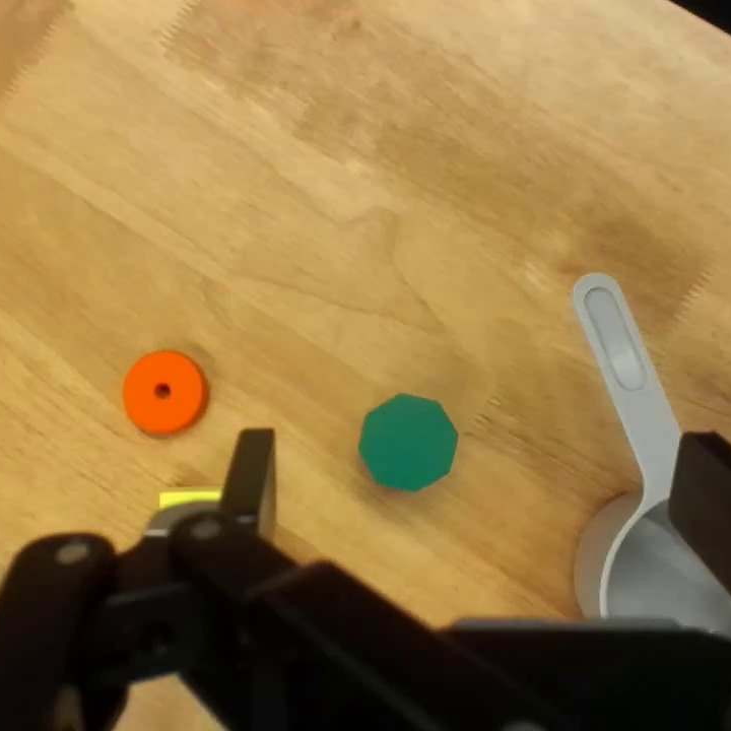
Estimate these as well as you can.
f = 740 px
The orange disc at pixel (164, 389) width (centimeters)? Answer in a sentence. A gripper closing on the orange disc at pixel (164, 389) needs an opening of about 3.7 cm.
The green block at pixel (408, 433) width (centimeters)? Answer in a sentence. A gripper closing on the green block at pixel (408, 433) needs an opening of about 3.7 cm.
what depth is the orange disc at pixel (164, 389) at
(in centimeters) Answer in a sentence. The z-distance from the camera to the orange disc at pixel (164, 389) is 33.5 cm.
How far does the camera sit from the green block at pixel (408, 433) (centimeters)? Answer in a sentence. The z-distance from the camera to the green block at pixel (408, 433) is 29.4 cm.
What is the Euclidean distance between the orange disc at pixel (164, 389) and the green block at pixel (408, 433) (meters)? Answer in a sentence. The vector from the orange disc at pixel (164, 389) to the green block at pixel (408, 433) has a length of 0.114 m.
